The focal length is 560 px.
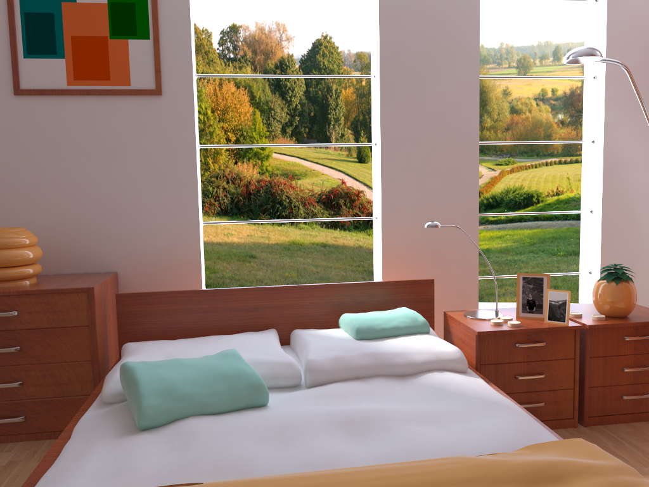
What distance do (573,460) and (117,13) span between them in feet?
8.19

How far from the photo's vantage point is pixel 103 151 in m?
2.60

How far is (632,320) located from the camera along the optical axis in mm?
2298

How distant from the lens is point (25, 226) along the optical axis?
8.48ft

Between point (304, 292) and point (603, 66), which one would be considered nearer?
point (304, 292)

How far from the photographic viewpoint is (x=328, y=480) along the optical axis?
4.11 feet

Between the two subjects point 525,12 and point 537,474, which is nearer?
point 537,474

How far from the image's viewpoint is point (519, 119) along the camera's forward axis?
186 inches

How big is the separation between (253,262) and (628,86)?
3.06m

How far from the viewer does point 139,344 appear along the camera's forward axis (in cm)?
226

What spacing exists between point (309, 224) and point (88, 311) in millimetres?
2768

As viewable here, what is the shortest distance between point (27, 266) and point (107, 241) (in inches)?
14.9

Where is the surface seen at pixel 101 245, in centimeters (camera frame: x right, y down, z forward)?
(-105, 1, 264)

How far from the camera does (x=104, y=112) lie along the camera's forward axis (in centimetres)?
258

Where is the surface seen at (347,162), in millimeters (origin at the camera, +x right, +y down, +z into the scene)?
(200, -703, 4851)

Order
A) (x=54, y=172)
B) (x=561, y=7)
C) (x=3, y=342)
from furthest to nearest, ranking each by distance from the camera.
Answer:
(x=561, y=7), (x=54, y=172), (x=3, y=342)

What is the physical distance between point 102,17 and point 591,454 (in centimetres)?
254

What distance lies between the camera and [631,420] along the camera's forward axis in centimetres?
232

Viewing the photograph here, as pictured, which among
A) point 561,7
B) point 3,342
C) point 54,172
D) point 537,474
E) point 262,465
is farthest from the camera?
point 561,7

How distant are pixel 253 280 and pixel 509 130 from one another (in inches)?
99.4

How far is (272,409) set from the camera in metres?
1.74

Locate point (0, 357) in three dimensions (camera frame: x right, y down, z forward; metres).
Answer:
(-1.29, 0.45, 2.24)

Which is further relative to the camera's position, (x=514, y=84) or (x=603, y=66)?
(x=514, y=84)
